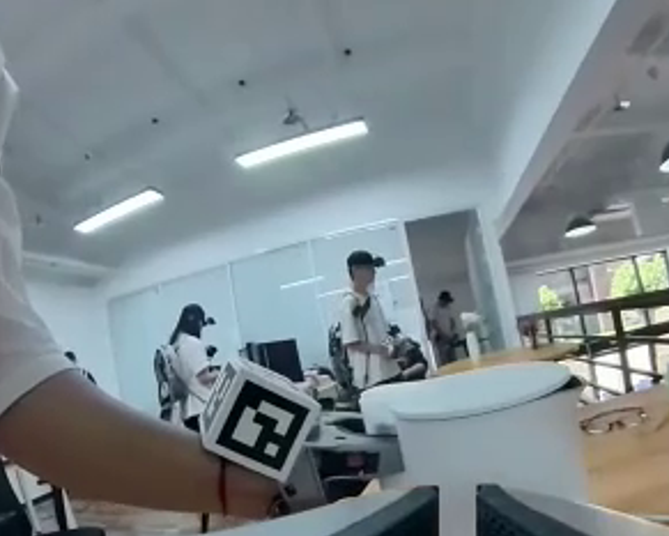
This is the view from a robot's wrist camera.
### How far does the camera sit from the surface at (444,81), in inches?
138.4 in

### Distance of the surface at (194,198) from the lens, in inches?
179.4 in

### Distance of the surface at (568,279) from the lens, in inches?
188.3 in

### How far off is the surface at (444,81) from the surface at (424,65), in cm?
34.5 cm

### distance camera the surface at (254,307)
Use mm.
4303 mm

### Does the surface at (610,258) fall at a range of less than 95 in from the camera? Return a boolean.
false

